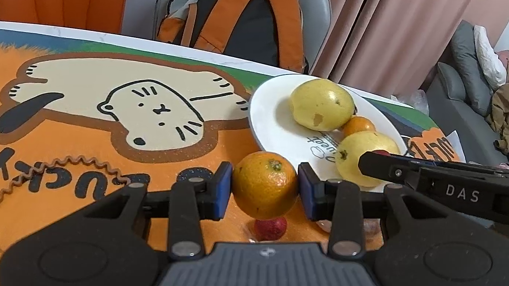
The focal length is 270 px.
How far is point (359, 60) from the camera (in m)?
1.686
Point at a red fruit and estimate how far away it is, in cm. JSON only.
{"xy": [274, 229], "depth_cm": 20.3}
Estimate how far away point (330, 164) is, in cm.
30.3
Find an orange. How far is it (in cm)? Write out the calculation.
Position in the image: (264, 179)
Opposite edges: (264, 151), (264, 219)
Apparent size = 219 − 151 = 68 px
Physical size ≈ 3.4 cm
Depth = focal length × physical size ÷ apparent size = 270 × 3.4 ÷ 68 = 13.5 cm
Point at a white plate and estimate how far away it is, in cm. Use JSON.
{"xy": [276, 131], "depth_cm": 31.0}
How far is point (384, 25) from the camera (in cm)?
153.4
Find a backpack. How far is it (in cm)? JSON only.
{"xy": [231, 16], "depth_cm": 62.1}
